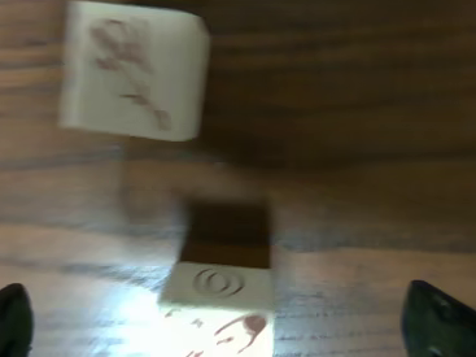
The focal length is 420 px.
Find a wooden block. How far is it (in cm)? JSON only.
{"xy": [217, 296], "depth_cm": 11.3}
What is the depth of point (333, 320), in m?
0.13
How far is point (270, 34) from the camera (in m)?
0.13
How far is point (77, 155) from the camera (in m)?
0.14
